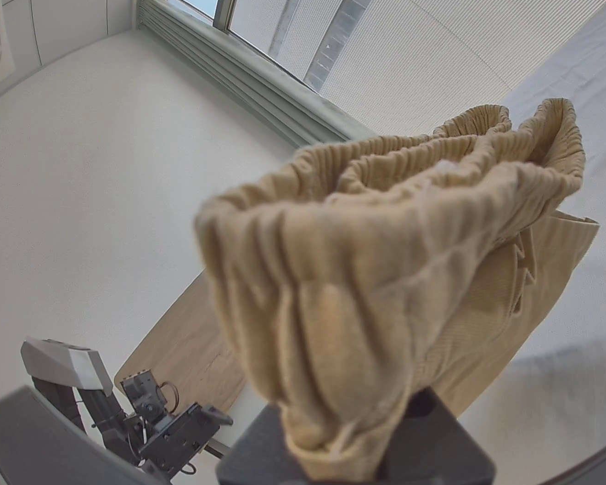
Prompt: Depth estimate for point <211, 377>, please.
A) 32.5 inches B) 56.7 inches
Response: A

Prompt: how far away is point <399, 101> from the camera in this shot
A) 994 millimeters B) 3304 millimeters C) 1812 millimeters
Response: A

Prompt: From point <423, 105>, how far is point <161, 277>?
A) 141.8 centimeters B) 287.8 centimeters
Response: A

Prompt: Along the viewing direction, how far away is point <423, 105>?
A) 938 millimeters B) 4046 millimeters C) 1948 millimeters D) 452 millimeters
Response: A

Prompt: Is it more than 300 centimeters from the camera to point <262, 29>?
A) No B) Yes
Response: A

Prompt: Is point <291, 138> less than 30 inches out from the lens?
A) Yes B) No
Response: B

